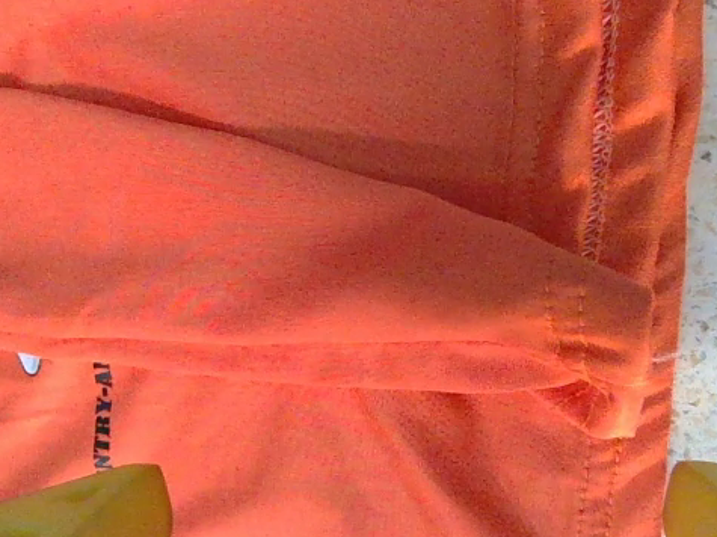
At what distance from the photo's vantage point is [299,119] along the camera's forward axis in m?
0.150

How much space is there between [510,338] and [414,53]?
0.070 meters

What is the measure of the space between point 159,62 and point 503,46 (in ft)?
0.305

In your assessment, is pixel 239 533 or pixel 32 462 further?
pixel 32 462

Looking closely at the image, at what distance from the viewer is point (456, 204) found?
5.44 inches

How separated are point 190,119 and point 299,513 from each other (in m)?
0.113

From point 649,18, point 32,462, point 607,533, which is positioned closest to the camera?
point 649,18

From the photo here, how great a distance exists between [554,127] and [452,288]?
0.137 ft

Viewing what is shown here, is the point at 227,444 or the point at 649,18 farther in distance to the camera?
the point at 227,444

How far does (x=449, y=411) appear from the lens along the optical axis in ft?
0.480

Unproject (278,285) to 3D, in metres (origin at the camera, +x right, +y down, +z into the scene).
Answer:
(-0.020, 0.004, 0.150)

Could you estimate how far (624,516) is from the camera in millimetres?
136

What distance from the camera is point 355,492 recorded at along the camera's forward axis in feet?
0.527

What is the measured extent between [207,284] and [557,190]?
0.311ft

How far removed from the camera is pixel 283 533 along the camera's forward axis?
17.1 cm

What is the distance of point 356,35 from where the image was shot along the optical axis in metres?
0.144

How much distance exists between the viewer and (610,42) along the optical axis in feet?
0.387

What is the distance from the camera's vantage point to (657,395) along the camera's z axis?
0.129 meters

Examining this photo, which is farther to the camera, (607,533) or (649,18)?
(607,533)

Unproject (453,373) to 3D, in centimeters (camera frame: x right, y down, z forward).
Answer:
(2.2, 2.4, 13.4)

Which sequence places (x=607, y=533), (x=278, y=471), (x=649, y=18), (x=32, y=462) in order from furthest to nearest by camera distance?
(x=32, y=462)
(x=278, y=471)
(x=607, y=533)
(x=649, y=18)

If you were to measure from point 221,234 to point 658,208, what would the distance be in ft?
0.354

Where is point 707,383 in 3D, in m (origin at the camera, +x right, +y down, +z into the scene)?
(0.080, 0.026, 0.128)
